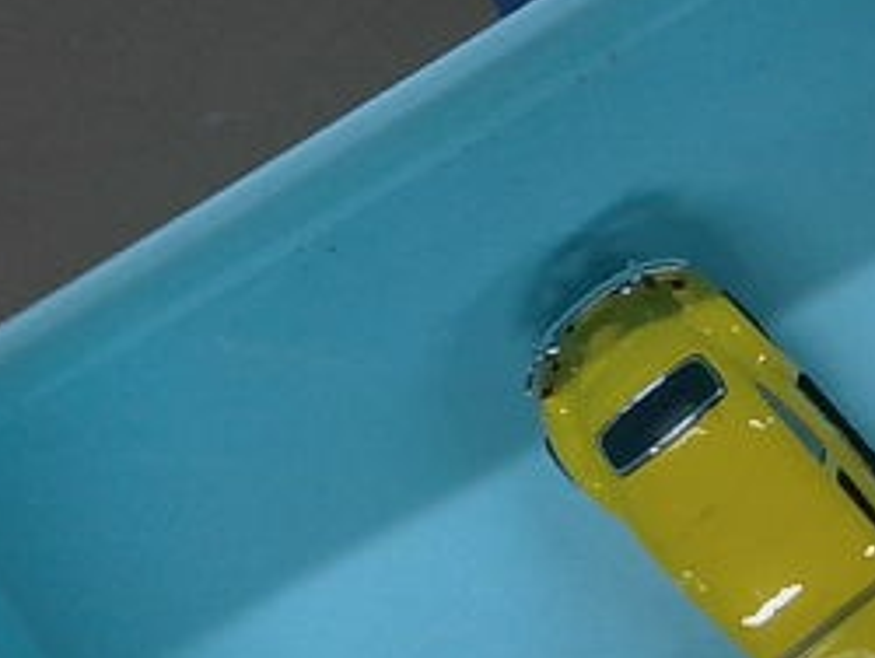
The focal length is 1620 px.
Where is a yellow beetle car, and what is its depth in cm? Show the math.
Pixel: (687, 421)
Edge pixels: (685, 591), (856, 436)
Span in the image = sqrt((856 - 685)**2 + (591 - 436)**2) = 231 px
Actual span ~ 4.2 cm
Distance = focal length * actual span / span in the image = 1620 * 4.2 / 231 = 29.5 cm
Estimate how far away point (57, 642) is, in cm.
34.4
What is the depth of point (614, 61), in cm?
30.8
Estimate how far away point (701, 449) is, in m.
0.285
